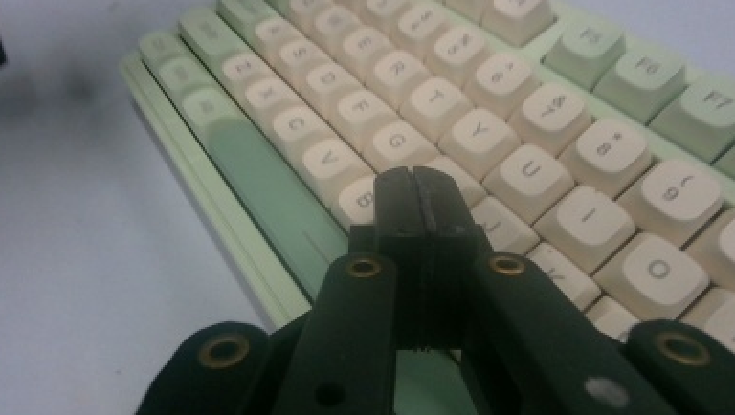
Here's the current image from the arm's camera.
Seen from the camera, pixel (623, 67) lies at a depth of 5 inches.
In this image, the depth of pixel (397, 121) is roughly 5 inches.
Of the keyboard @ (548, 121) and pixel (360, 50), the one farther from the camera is pixel (360, 50).
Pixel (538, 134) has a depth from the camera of 5 inches.
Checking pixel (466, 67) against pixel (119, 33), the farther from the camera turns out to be pixel (119, 33).
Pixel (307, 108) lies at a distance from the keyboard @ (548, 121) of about 3 inches.
